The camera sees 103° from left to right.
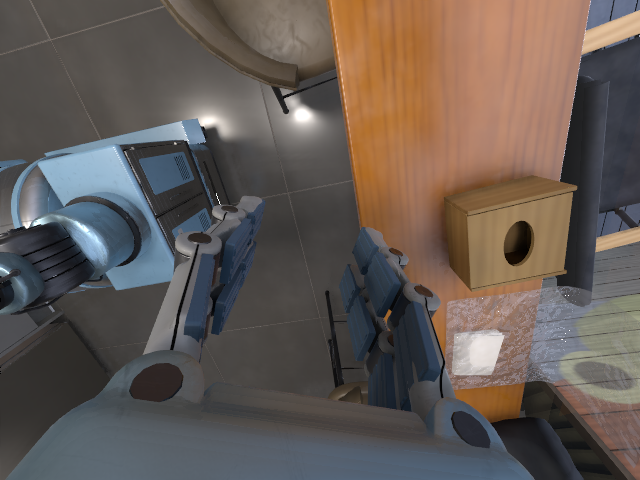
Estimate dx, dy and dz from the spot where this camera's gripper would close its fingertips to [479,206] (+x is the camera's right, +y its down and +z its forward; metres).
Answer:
(0.206, -0.054, 0.167)

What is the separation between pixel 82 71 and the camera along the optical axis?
3.571 ft

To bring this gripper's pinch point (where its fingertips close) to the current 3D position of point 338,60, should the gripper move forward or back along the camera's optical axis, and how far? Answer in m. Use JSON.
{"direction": "forward", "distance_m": 0.165}

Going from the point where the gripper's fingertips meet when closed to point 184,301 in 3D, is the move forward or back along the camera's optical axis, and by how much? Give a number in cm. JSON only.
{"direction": "back", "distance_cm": 8.5}

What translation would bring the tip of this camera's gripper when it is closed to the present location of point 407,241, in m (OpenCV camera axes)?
(0.148, -0.010, 0.259)

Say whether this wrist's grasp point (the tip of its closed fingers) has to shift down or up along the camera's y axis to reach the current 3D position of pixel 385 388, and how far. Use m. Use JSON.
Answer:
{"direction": "down", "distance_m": 0.041}

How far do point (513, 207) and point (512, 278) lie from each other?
0.340 ft

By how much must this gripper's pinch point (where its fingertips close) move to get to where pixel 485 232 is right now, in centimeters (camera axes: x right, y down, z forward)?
(21.7, -2.2, 17.3)

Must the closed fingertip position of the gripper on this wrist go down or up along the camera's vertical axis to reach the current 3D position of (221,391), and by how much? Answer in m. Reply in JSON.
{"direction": "down", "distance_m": 0.017}

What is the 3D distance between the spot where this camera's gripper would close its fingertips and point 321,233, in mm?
1212

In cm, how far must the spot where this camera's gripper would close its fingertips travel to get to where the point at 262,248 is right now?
129.6

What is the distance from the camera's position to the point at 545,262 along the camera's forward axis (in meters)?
0.335

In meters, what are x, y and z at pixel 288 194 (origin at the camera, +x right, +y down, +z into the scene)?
(-0.158, -0.228, 1.281)

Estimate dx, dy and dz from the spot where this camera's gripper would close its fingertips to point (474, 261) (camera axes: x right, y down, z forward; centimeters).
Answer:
(21.3, 1.6, 19.0)

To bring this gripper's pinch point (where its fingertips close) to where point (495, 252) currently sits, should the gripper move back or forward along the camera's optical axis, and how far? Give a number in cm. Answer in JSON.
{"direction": "forward", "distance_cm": 18.4}

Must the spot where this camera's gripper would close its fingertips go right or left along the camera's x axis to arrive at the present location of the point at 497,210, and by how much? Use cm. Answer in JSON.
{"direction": "right", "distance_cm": 22.4}

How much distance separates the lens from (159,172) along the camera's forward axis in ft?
2.509

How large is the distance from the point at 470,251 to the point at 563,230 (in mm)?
111

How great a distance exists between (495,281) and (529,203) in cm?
11.0

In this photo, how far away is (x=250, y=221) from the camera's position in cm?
11.8
